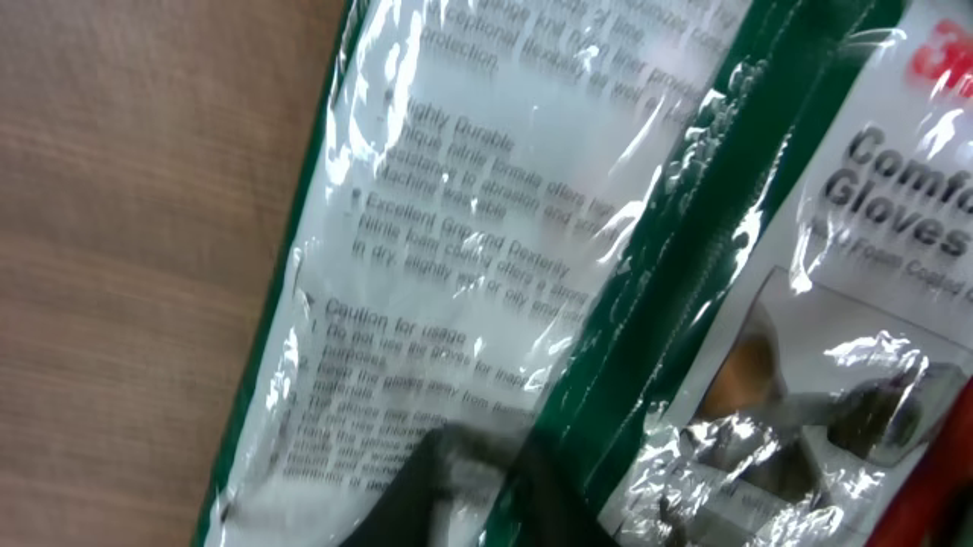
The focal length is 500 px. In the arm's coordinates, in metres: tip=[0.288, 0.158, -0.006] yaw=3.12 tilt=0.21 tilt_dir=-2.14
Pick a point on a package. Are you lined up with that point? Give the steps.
Package: at (511, 105)
Where the gripper would land: (480, 453)
Offset right in the picture ≈ 0.004 m
Offset up in the picture ≈ 0.063 m
Picture right, in the arm's axes = (cos(yaw), sin(yaw)) = (cos(3.12), sin(3.12)) = (-1.000, 0.022)
Picture up, in the arm's axes = (-sin(yaw), cos(yaw)) = (-0.022, -1.000)
Move = offset right × picture right + offset up × picture up = 0.004 × (-1.000, 0.022) + 0.063 × (-0.022, -1.000) = (-0.005, -0.063) m
Target = tip + move = (0.288, 0.158) + (-0.005, -0.063) = (0.283, 0.095) m
Distance to move = √((-0.005)² + (-0.063)²) = 0.063 m
Lined up (within 0.02 m)? 0.063 ≥ 0.02, so no
